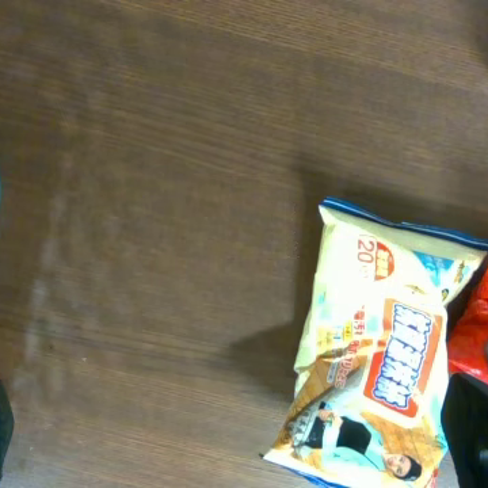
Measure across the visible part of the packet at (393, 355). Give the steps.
Actual size: about 10.4 cm
Edge pixels: (303, 335), (446, 367)
Apparent size = sqrt((446 - 303)^2 + (367 - 335)^2) = 147 px
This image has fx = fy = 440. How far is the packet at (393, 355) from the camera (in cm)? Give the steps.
Depth = focal length * actual size / apparent size = 440 * 10.4 / 147 = 31.1 cm
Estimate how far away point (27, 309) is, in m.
0.36
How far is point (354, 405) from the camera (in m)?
0.32
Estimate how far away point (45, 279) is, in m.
0.36
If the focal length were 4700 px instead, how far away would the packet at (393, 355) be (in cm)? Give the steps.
Depth = focal length * actual size / apparent size = 4700 * 10.4 / 147 = 332.5 cm
